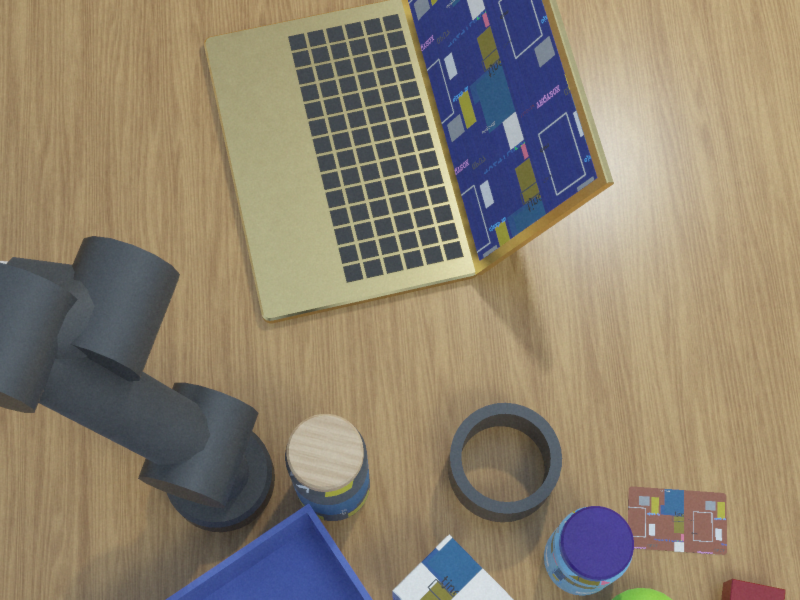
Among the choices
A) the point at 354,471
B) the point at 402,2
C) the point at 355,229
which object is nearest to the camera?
the point at 354,471

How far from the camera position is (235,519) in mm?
1080

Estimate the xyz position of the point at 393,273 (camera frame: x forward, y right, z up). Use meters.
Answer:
(1.175, -0.006, 0.024)

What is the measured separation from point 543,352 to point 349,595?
0.278 meters

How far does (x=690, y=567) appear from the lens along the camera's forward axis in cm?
110.3

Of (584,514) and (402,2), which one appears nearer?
(584,514)

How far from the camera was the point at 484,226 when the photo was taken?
1164 mm

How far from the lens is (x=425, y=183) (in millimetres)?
1204

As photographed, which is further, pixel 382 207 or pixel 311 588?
pixel 382 207

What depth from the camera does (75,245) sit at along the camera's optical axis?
119.5 cm

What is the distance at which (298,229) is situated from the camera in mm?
1189

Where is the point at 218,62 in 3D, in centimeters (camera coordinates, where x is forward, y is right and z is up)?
(124.4, -17.7, 23.1)

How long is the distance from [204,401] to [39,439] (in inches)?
9.79

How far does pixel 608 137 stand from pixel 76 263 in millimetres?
577

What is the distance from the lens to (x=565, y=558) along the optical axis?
1.003 m

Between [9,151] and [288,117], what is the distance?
0.270 metres

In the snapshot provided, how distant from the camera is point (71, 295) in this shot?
32.45 inches

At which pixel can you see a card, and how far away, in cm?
[678, 520], 111.5 cm
